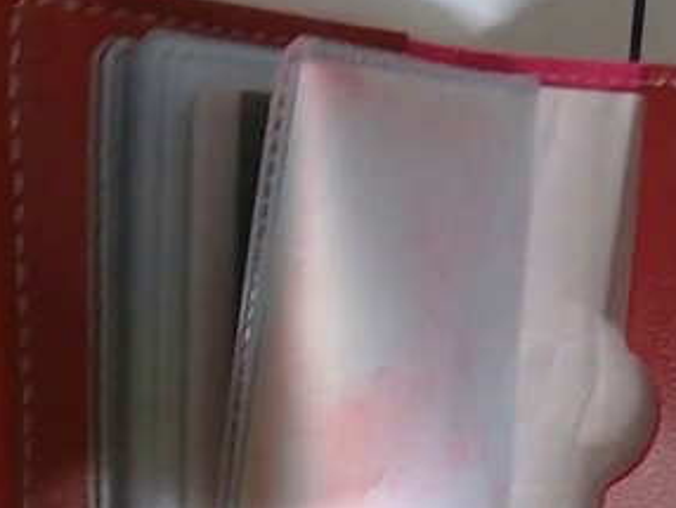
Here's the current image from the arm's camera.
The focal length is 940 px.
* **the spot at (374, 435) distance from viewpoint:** 11.8 centimetres.
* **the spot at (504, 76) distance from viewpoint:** 13.2 centimetres.
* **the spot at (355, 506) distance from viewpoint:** 11.7 centimetres.
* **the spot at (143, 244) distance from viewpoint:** 10.4 centimetres.
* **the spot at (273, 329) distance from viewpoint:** 10.8 centimetres.
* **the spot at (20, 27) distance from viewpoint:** 9.4 centimetres.
